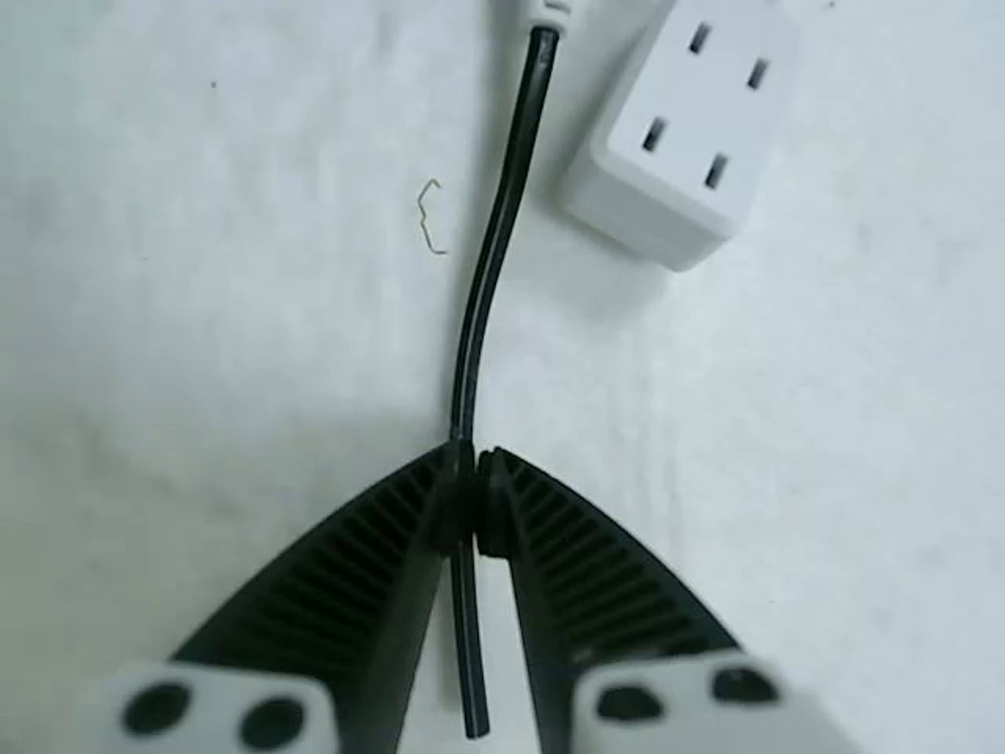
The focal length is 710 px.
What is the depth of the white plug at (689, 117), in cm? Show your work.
True size: about 2.7 cm
Opposite edges: (619, 81), (767, 158)
Size in pixels = sqrt((767 - 619)^2 + (158 - 81)^2) = 167 px
Depth = focal length * true size / size in pixels = 710 * 2.7 / 167 = 11.5 cm
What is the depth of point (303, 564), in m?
0.10
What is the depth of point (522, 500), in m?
0.11
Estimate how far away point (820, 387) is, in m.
0.15
